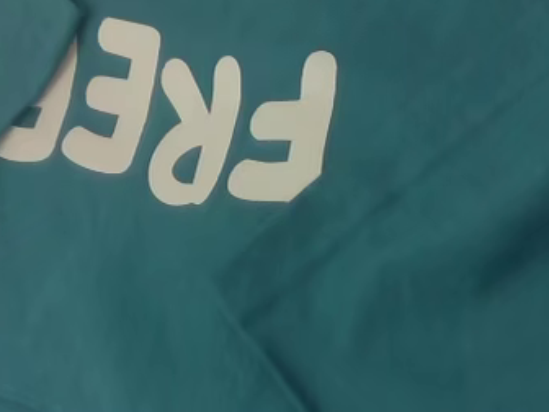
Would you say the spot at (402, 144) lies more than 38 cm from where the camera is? No.
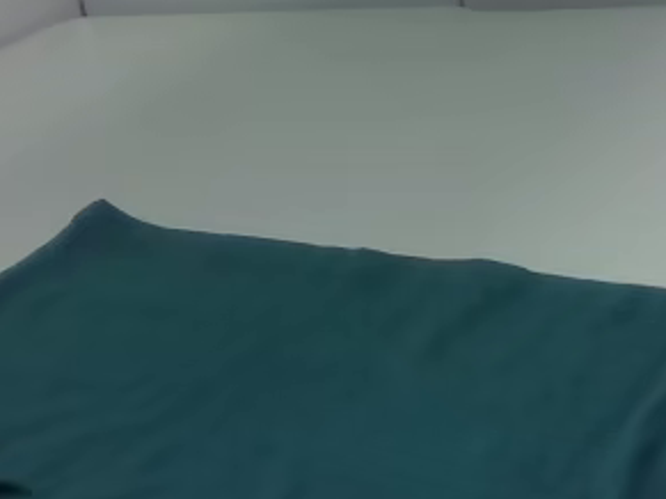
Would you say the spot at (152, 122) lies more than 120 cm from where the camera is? No.
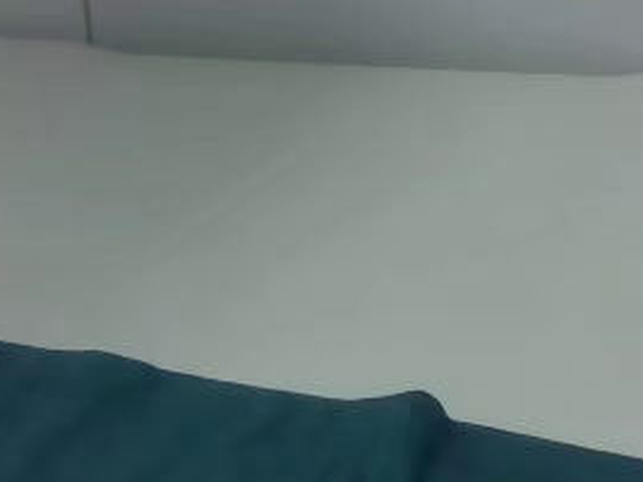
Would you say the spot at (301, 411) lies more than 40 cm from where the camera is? Yes.
